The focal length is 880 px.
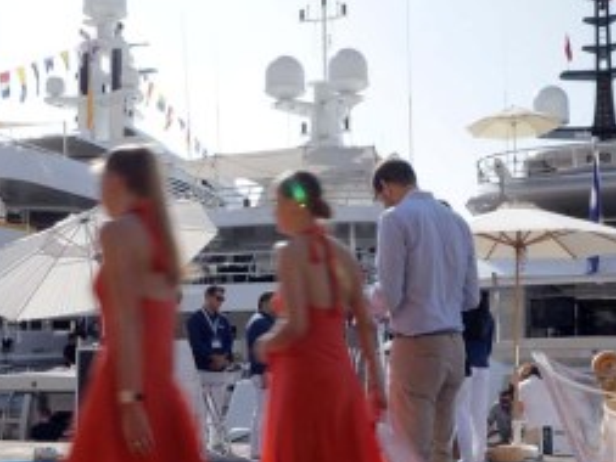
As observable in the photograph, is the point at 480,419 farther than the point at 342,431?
Yes

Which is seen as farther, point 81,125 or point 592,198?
point 81,125

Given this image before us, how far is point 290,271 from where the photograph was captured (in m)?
2.90

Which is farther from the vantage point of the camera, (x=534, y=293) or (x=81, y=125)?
(x=81, y=125)

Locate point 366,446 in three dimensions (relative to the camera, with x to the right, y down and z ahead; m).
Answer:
(0.20, 0.73, 2.94)

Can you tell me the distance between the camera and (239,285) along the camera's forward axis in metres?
19.6

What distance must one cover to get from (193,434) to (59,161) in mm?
19100

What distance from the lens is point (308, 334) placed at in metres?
2.92

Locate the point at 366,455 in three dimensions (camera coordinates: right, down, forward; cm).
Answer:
(20, 76, 292)

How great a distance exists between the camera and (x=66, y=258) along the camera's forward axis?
7270mm

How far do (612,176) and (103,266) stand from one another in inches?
621

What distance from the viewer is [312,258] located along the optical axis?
2.93 meters

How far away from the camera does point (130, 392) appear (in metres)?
2.46

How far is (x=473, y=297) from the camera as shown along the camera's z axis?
3878 mm

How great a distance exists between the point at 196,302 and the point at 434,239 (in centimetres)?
1530

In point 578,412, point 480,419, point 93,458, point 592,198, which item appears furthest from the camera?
point 592,198

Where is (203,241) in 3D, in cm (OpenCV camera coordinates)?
(-87, 11, 747)

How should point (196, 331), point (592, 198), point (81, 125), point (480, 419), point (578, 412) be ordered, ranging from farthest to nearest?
point (81, 125), point (592, 198), point (196, 331), point (480, 419), point (578, 412)

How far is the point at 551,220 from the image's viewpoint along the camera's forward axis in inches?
343

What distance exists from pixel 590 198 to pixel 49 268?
12908 millimetres

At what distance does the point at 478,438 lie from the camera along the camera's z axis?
636cm

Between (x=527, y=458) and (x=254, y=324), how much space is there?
250 centimetres

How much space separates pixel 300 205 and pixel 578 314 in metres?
14.7
